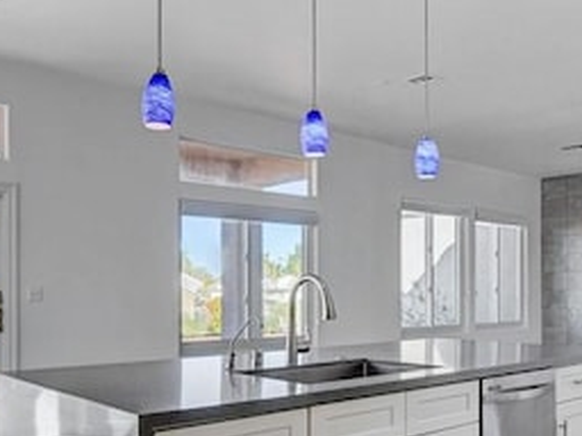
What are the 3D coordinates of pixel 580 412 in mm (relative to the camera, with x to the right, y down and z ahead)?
(1356, 920, 3146)

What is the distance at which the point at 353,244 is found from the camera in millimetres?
7553

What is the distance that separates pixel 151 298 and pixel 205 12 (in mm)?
2541

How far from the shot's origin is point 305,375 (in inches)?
102

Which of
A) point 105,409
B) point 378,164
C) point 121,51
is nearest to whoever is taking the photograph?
point 105,409

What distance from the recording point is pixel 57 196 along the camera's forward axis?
532 cm

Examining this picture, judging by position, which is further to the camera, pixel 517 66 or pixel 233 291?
pixel 233 291

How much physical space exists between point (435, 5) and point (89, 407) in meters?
3.37

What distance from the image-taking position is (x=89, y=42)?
4722 millimetres

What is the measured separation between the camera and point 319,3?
418cm

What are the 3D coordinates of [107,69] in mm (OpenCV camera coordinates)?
(-1433, -1140, 5312)

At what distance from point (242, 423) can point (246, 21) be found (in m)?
3.22

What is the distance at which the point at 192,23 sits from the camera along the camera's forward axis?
175 inches

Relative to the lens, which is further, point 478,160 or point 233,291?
point 478,160

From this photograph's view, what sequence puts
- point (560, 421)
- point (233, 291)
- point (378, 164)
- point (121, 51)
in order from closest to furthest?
point (560, 421), point (121, 51), point (233, 291), point (378, 164)

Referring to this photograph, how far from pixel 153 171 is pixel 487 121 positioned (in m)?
3.48

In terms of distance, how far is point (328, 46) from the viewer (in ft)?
16.1

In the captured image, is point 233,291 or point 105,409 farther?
point 233,291

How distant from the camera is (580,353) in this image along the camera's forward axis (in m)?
3.20

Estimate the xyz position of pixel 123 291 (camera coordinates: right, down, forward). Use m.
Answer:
(-1.42, 0.63, 5.59)

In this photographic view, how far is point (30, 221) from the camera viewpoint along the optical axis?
16.9ft

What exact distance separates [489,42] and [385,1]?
1.09 meters

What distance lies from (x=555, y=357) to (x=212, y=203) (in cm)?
392
